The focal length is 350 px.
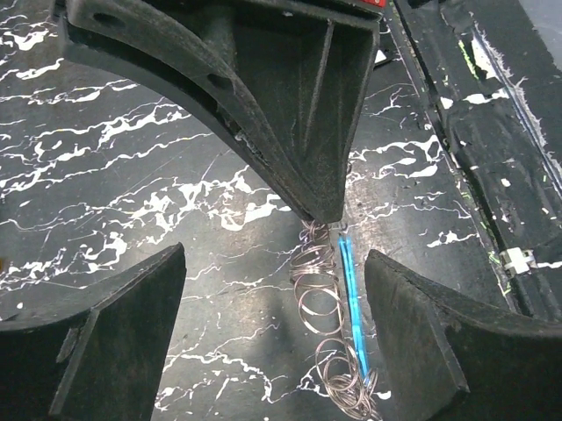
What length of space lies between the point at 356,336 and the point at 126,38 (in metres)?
0.254

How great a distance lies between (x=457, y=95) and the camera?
0.337 m

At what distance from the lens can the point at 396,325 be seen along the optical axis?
10.6cm

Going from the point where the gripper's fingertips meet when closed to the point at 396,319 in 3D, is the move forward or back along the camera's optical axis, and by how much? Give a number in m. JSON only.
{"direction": "back", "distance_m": 0.043}

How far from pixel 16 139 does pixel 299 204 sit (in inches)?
14.69

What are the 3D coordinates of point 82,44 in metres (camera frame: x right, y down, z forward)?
(-0.058, -0.051, 0.103)

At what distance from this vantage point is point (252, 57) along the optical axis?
0.114 metres

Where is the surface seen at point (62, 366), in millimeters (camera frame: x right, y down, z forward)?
(-41, 29, 65)

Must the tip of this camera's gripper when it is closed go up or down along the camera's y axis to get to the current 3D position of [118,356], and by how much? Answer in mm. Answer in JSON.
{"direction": "down", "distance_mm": 18}

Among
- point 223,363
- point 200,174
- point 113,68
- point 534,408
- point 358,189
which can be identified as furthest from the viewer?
point 200,174

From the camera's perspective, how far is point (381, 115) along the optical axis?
335 millimetres

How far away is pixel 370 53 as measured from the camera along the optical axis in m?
0.127

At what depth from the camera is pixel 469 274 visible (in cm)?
28.1

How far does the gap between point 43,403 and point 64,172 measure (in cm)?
34.4

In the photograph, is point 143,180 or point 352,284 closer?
point 352,284

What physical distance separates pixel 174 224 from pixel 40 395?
0.265m

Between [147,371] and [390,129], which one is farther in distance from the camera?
[390,129]

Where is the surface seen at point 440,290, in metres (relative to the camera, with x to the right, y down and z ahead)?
(0.046, 0.022, 0.096)

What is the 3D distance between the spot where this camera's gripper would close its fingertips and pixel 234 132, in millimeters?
54

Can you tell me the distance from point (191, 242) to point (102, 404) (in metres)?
0.236

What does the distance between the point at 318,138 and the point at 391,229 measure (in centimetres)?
18.8

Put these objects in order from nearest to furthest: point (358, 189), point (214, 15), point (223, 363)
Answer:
point (214, 15)
point (223, 363)
point (358, 189)

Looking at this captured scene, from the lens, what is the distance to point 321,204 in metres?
0.144

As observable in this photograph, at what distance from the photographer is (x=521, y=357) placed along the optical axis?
5.2 cm

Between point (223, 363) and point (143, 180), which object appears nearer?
point (223, 363)

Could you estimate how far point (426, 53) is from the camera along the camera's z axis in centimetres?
35.6

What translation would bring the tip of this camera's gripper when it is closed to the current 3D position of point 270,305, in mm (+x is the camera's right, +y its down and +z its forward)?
(-2, 59, 139)
